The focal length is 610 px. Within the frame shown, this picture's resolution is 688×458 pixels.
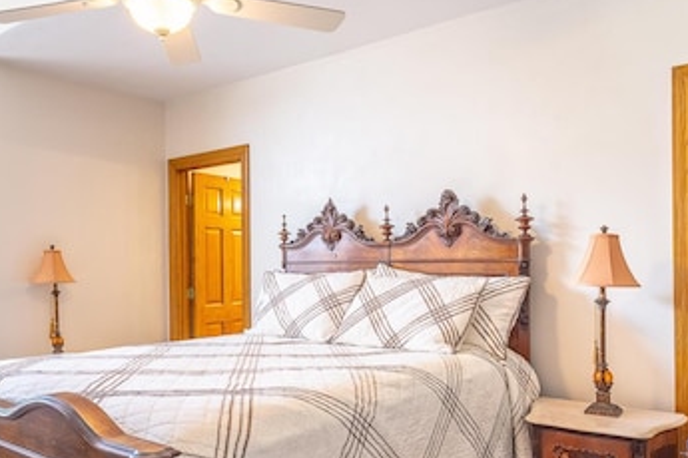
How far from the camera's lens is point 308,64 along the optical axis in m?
4.10

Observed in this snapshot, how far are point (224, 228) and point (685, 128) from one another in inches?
139

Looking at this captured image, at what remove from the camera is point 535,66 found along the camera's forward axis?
318cm

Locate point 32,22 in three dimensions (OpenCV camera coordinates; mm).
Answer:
(-1647, -1079, 3282)

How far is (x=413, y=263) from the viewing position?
11.2 ft

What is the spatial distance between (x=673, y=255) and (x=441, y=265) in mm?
1098

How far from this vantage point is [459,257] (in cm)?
325

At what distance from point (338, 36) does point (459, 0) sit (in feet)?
2.52

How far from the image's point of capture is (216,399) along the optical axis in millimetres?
1637

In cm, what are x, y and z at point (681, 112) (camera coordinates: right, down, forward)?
(147, -50, 276)

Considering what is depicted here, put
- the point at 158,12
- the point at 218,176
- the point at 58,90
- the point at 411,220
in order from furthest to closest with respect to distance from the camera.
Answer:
1. the point at 218,176
2. the point at 58,90
3. the point at 411,220
4. the point at 158,12

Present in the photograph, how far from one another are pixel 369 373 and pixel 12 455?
115 centimetres

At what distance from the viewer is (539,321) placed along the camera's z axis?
306 centimetres

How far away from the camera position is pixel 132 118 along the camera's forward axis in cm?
470

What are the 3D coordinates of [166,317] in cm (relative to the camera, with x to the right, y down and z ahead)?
(-143, 72, 481)

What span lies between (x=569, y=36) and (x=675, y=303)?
1.37m

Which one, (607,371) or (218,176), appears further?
(218,176)

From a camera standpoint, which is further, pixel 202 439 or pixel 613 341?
pixel 613 341

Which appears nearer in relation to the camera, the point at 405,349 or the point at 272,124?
the point at 405,349

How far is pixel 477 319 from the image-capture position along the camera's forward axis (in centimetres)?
289

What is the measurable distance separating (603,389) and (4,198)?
12.0ft

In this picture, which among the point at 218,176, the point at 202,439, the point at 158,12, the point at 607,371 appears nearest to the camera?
the point at 202,439

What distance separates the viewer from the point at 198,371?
216cm
